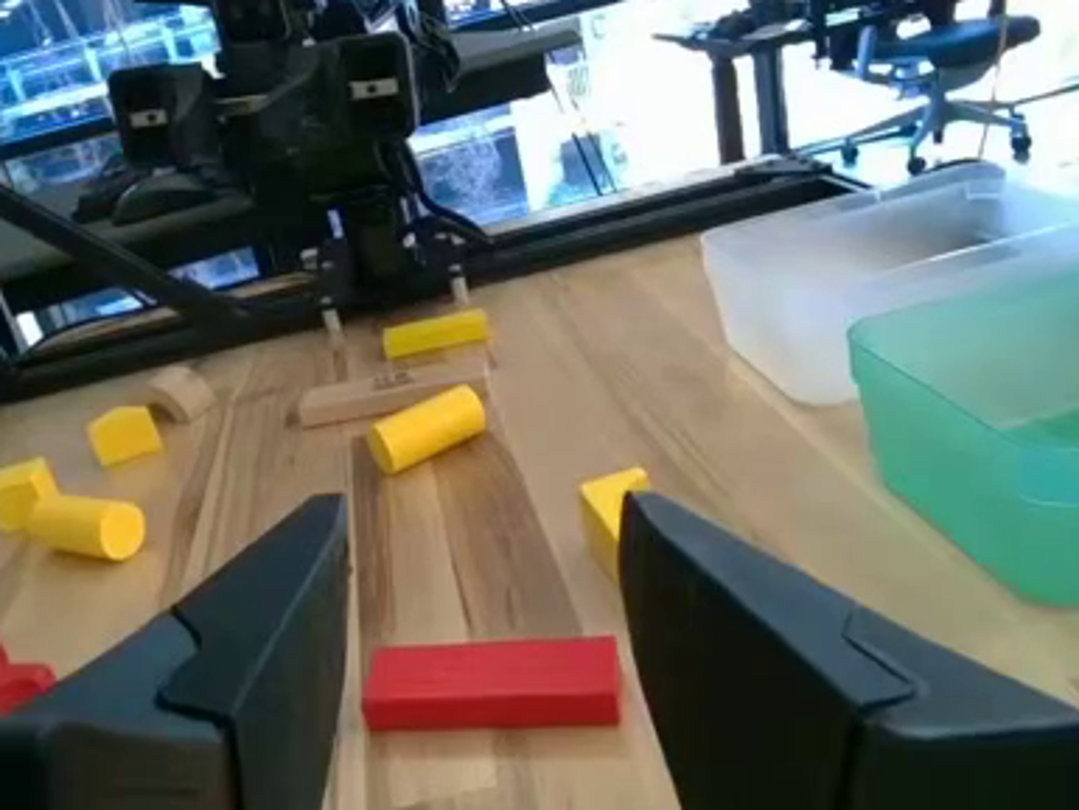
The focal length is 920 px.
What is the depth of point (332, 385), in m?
0.62
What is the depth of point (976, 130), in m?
2.99
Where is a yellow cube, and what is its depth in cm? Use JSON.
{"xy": [21, 483], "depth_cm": 50.4}
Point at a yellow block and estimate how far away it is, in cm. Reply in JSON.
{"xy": [595, 508], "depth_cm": 37.4}
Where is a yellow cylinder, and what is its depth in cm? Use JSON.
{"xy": [438, 424], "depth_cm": 49.6}
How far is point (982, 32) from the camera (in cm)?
250.9
